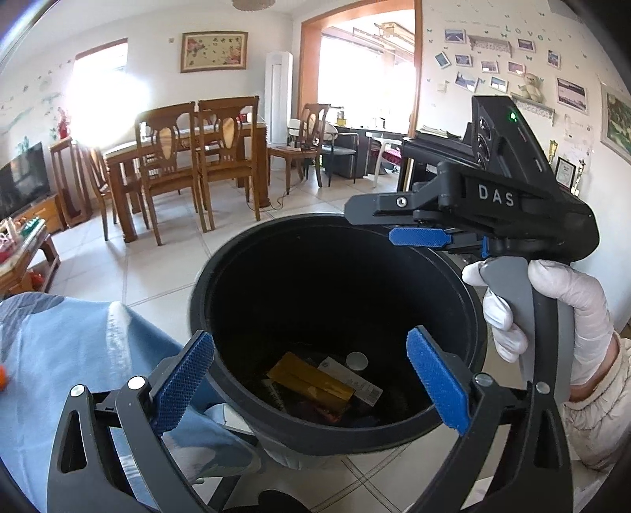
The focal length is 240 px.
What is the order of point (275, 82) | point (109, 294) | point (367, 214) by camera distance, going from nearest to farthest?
point (367, 214) → point (109, 294) → point (275, 82)

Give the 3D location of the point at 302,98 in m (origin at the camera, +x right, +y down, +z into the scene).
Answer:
(-0.134, -2.746, 3.345)

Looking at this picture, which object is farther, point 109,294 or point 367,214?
point 109,294

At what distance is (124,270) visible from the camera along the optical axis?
145.3cm

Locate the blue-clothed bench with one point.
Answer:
(59, 347)

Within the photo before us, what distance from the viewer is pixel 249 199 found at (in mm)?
2508

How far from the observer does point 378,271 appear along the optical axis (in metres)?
0.37

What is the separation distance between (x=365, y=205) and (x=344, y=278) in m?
0.23

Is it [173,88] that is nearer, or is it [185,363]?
[185,363]

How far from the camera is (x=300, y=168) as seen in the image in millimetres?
3129

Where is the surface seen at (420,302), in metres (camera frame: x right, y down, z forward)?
(0.166, 0.055, 0.339)

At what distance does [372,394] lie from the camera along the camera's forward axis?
1.203 ft

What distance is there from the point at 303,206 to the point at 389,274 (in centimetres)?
217.7

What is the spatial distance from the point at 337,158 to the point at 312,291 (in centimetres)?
317.1

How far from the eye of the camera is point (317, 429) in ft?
0.41

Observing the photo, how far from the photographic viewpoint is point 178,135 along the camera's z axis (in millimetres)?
1422

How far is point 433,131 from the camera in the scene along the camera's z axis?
4.931 feet

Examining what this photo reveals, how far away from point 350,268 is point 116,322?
331 millimetres
